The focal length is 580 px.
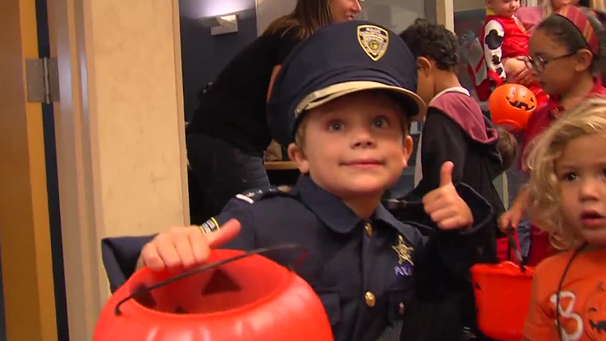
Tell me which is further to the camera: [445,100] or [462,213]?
[445,100]

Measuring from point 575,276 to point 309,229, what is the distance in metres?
0.39

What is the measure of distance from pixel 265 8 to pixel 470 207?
2.26 metres

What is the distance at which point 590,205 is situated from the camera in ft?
2.61

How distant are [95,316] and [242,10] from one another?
2079 mm

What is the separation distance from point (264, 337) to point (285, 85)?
467 millimetres

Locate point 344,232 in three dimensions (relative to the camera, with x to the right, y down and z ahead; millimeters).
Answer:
(61, 91, 859)

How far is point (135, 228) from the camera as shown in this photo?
123 centimetres

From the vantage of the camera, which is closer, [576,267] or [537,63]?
[576,267]

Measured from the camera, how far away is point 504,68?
1803mm

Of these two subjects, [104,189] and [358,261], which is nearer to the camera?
[358,261]

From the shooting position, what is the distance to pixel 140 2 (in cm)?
120

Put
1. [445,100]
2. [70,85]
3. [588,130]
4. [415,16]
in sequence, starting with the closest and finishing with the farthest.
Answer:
[588,130]
[70,85]
[445,100]
[415,16]

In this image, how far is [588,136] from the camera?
0.83m

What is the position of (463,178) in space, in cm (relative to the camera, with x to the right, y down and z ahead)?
(40, 2, 143)

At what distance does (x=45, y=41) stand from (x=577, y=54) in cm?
116

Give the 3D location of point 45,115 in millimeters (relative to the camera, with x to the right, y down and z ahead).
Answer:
(-567, -121, 1280)

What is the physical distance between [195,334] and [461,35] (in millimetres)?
1827

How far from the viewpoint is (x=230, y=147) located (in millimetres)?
1660

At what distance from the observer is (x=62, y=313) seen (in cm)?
133

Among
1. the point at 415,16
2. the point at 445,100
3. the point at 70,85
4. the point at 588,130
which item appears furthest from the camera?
the point at 415,16

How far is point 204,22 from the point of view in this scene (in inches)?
117

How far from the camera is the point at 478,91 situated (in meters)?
1.87
